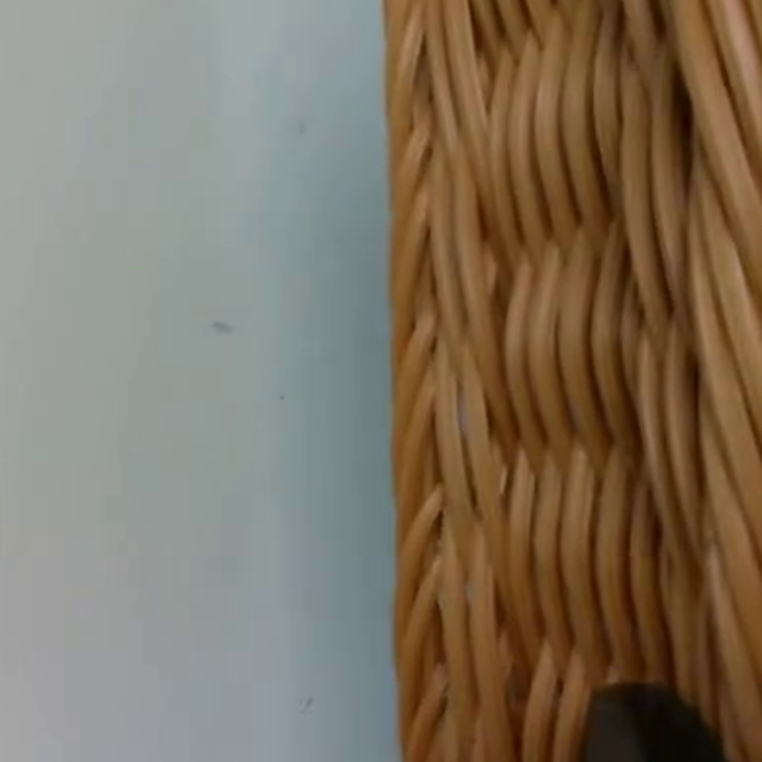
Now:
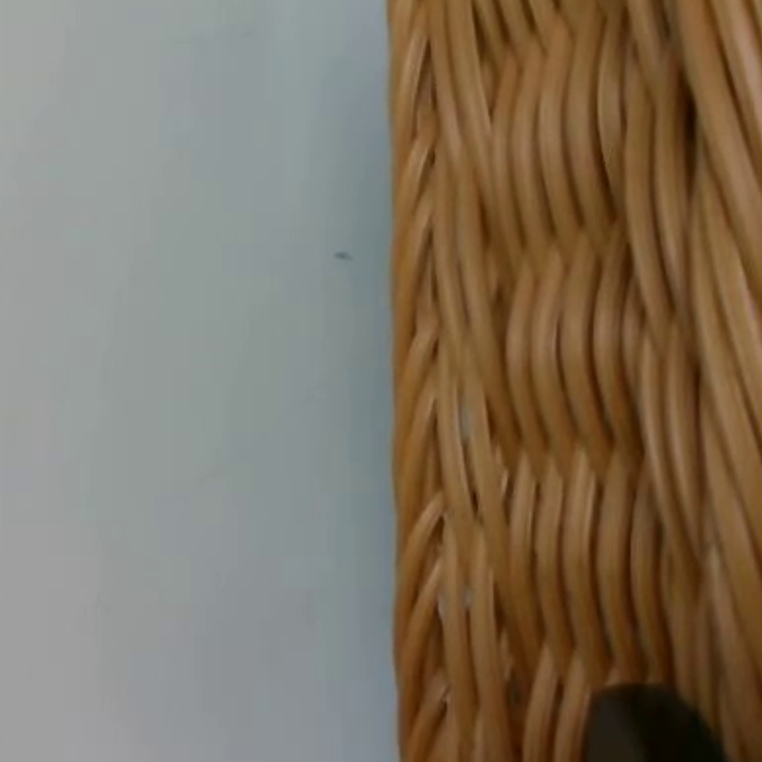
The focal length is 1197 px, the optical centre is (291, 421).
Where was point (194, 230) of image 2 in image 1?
[60, 274]
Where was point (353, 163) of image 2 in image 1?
[244, 232]
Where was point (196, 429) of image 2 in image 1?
[32, 485]
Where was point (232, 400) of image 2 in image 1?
[77, 459]
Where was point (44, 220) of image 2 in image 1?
out of view
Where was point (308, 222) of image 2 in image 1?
[187, 284]
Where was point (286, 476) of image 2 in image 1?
[129, 548]
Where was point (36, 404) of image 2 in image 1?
out of view
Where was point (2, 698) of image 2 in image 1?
out of view
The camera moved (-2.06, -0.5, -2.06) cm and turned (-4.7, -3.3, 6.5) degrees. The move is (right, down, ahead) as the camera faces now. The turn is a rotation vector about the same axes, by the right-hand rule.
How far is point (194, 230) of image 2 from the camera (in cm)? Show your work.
Match in image 1: (60, 274)
Lens distortion: small
Without the rotation = (60, 274) rotated by (4.7, 3.3, -6.5) degrees = (108, 199)
Shift in x = 108 − 194 = -86 px
Pixels from centre = 108 − 291 = -183 px
Depth = (focal length × move right − pixels from centre × move ahead) / shift = (1197 × (-2.06) − (-183) × (-2.06)) / (-86) = (-2465.82 − 376.98) / (-86) = -2842.8 / (-86) = 33.1 cm
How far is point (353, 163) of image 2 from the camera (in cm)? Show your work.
Match in image 1: (244, 232)
Lens distortion: small
Without the rotation = (244, 232) rotated by (4.7, 3.3, -6.5) degrees = (286, 133)
Shift in x = 286 − 353 = -67 px
Pixels from centre = 286 − 291 = -5 px
Depth = (focal length × move right − pixels from centre × move ahead) / shift = (1197 × (-2.06) − (-5) × (-2.06)) / (-67) = (-2465.82 − 10.3) / (-67) = -2476.12 / (-67) = 37.0 cm
